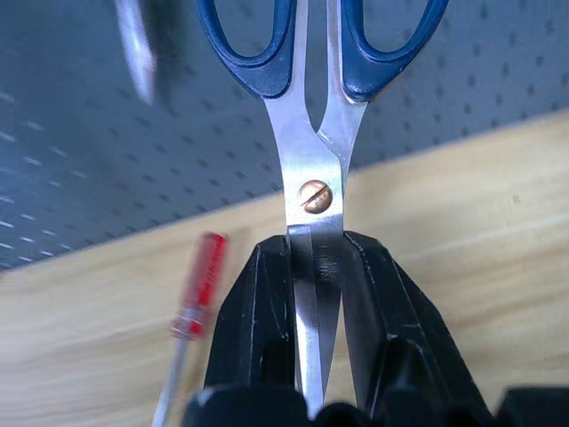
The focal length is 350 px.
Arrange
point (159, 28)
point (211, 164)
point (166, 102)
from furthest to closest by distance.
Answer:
point (211, 164) → point (166, 102) → point (159, 28)

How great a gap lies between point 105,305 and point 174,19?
236mm

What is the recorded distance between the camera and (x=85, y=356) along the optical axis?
10.91 inches

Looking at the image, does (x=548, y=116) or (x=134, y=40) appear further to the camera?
(x=548, y=116)

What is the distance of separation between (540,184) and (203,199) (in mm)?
266

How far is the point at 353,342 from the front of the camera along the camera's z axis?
85 mm

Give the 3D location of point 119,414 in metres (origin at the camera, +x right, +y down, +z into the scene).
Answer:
(-0.114, 0.139, 0.240)

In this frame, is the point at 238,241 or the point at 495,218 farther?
the point at 238,241

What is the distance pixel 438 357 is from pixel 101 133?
27.0cm

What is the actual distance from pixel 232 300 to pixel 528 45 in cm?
27.4

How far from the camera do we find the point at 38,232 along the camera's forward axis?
0.330 m

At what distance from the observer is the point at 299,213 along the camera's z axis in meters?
0.098

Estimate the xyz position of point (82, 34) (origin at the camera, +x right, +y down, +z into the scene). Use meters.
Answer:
(-0.121, -0.108, 0.206)

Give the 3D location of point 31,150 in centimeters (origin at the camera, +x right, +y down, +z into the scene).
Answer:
(-19.3, -4.9, 26.4)

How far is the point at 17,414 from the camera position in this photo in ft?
0.871

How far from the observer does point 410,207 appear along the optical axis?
0.268 metres

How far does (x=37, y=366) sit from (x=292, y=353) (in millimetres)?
317

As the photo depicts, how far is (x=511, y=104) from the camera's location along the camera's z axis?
0.876 ft

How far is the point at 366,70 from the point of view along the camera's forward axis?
0.305ft

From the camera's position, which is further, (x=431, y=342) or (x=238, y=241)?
(x=238, y=241)

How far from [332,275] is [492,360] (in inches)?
5.98

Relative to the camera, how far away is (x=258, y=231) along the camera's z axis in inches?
11.77

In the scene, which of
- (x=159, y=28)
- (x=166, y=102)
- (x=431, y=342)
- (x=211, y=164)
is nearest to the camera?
(x=431, y=342)
